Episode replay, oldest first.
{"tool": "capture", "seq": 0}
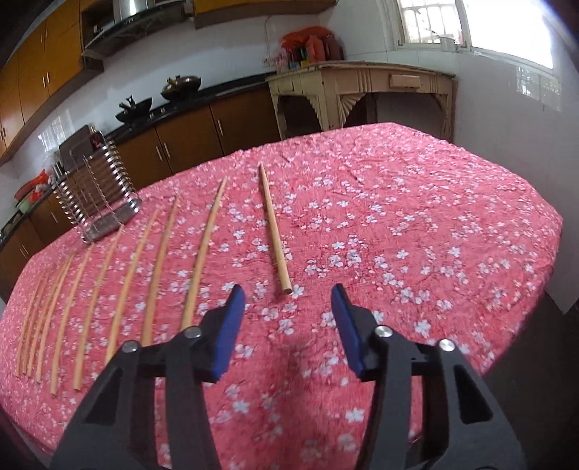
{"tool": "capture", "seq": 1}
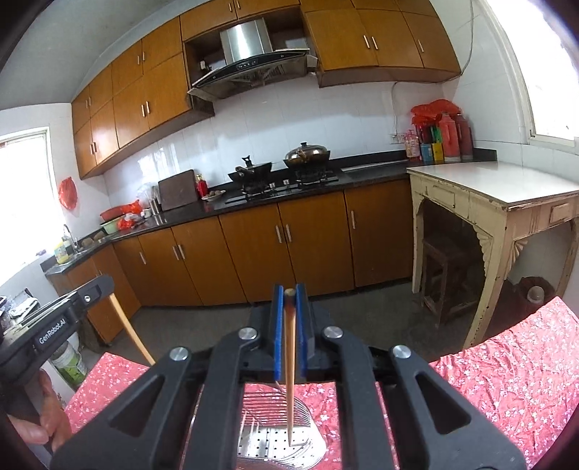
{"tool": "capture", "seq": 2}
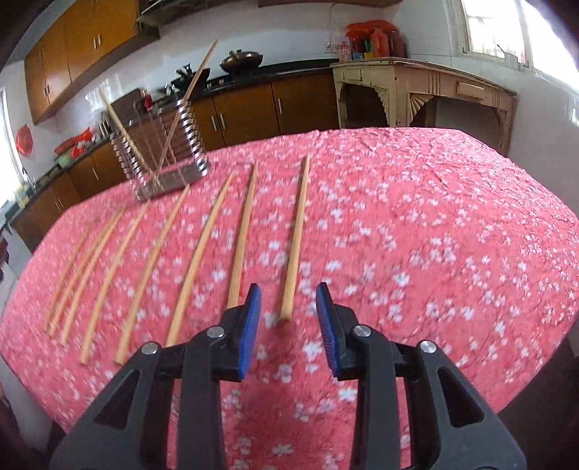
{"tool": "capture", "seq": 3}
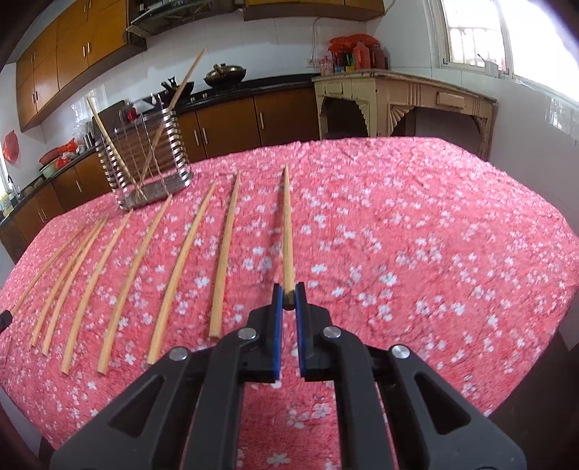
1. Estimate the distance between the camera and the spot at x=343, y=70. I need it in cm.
The depth is 141.5 centimetres.
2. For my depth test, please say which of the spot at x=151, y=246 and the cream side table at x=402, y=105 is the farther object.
The cream side table at x=402, y=105 is further.
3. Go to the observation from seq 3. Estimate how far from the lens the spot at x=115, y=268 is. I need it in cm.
Close to 18.5 centimetres.
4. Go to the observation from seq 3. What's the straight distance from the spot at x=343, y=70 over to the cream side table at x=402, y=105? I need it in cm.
roughly 121.1 centimetres
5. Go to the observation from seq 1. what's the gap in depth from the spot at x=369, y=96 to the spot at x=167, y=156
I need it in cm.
The spot at x=167, y=156 sits 31.7 centimetres further back.
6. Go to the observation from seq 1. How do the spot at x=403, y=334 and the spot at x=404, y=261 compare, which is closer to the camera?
That's the spot at x=403, y=334.
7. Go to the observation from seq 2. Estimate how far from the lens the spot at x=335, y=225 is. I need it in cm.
Around 19.8 centimetres.
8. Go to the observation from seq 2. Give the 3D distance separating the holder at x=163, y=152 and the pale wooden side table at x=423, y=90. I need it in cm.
Approximately 79.0 centimetres.
